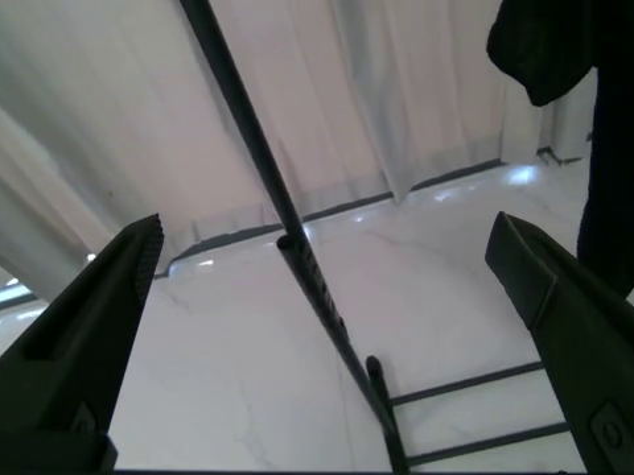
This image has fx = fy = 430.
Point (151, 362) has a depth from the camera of 1361 millimeters.
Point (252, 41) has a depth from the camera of 1139 millimeters.
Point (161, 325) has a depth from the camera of 1447 millimeters.
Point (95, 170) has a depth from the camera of 1272 millimeters.
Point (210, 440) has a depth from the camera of 1144 millimeters.
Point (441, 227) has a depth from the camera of 1413 millimeters.
